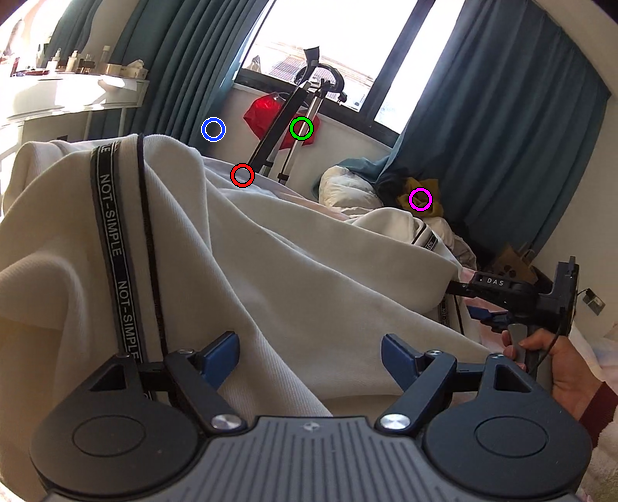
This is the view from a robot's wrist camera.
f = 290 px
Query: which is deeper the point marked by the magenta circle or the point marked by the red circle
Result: The point marked by the magenta circle
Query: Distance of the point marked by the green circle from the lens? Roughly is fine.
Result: 4 ft
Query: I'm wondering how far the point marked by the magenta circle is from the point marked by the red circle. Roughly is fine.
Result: 3 ft
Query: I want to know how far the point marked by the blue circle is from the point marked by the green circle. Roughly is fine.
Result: 2 ft
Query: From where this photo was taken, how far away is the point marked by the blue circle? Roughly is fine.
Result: 5 ft
